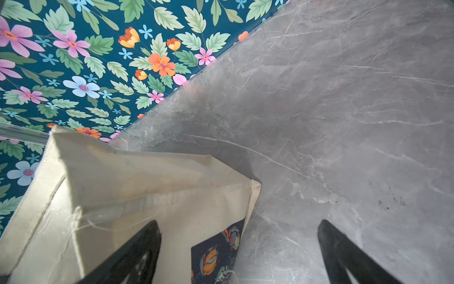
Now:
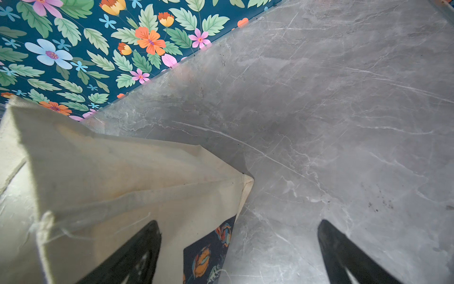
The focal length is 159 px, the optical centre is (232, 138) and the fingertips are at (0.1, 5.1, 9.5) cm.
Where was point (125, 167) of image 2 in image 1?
[139, 174]
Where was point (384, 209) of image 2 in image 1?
[396, 207]
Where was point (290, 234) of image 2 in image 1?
[300, 236]
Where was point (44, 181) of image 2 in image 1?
[76, 185]
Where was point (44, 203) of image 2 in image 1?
[76, 201]
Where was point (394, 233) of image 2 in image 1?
[408, 231]
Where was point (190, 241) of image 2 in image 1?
[197, 241]
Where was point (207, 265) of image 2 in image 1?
[214, 265]
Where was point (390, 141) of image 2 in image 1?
[396, 135]
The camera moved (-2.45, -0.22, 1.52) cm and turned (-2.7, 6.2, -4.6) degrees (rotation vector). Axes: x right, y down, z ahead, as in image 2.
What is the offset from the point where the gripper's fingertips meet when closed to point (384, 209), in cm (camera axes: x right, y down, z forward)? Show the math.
Same point in image 1: (396, 207)
Lens distortion: small
With the camera's turn undone = (396, 207) rotated by (2.7, -6.2, 4.6) degrees = (356, 203)
Disparity in x = 356 − 384 = -28 px
Pixels from centre = 356 − 232 = 124 px
Depth = (focal length × move right − pixels from centre × move ahead) / disparity = (159 × (-2.45) − 124 × 1.52) / (-28) = (-389.55 − 188.48) / (-28) = -578.03 / (-28) = 20.6 cm
Right of the camera ≈ 19.6 cm
Down from the camera ≈ 8.6 cm
Offset = (right, down, depth) − fingertips = (19.6, 8.6, 20.6) − (0.1, 5.1, 9.5) = (19.5, 3.5, 11.1) cm
Would the fingertips close on that exact spot? no
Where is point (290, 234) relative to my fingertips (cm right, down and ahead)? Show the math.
Same point in image 1: (300, 236)
Lens distortion: small
With the camera's turn undone = (300, 236) rotated by (2.7, -6.2, 4.6) degrees = (272, 227)
Disparity in x = 272 − 290 = -18 px
Pixels from centre = 272 − 232 = 40 px
Depth = (focal length × move right − pixels from centre × move ahead) / disparity = (159 × (-2.45) − 40 × 1.52) / (-18) = (-389.55 − 60.8) / (-18) = -450.35 / (-18) = 25.0 cm
Right of the camera ≈ 9.1 cm
Down from the camera ≈ 14.0 cm
Offset = (right, down, depth) − fingertips = (9.1, 14.0, 25.0) − (0.1, 5.1, 9.5) = (9.0, 8.9, 15.5) cm
Would the fingertips close on that exact spot? no
